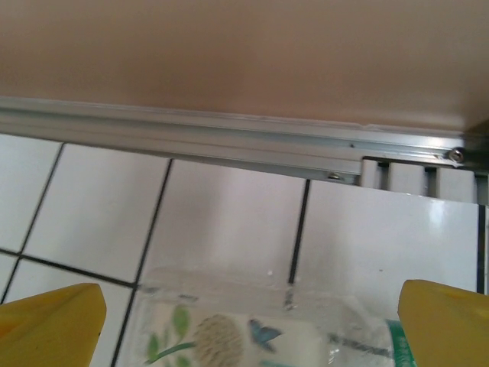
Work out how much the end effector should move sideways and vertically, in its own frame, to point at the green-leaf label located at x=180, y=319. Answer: left 3.0 cm, then down 3.9 cm
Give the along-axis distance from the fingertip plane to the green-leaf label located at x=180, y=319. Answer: about 2.4 cm
